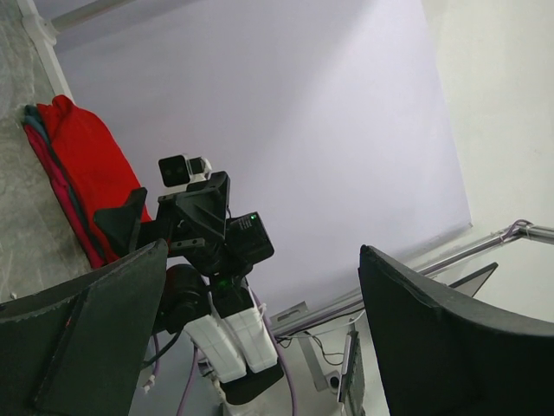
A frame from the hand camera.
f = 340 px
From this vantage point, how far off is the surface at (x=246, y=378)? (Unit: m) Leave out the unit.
0.600

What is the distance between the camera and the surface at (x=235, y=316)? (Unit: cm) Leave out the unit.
52.1

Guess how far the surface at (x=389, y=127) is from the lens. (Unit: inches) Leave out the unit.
33.6

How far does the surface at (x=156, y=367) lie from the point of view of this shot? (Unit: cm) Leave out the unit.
58.0

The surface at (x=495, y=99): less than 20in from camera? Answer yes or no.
No

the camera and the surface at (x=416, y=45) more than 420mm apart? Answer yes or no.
Yes

